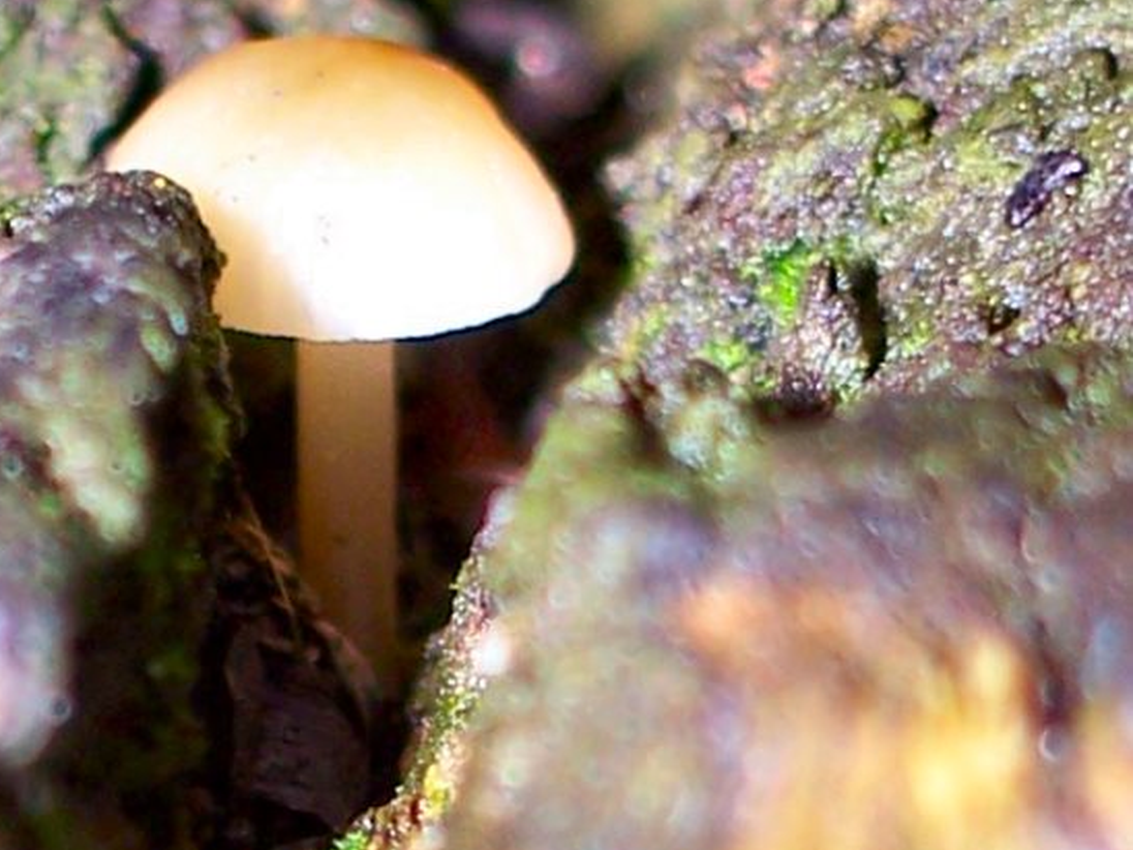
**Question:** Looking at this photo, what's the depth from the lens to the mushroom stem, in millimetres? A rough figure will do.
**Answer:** About 100mm

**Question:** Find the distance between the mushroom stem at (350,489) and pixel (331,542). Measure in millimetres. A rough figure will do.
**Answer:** About 2mm

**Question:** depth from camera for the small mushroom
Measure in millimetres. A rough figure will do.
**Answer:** About 93mm

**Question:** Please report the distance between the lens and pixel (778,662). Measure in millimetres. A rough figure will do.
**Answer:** About 74mm

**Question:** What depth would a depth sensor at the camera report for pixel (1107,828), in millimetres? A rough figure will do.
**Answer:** About 75mm

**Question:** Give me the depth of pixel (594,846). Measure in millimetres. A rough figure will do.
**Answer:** About 74mm

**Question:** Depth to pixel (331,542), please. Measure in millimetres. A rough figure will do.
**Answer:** About 99mm

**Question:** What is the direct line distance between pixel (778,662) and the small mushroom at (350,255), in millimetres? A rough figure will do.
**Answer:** About 25mm

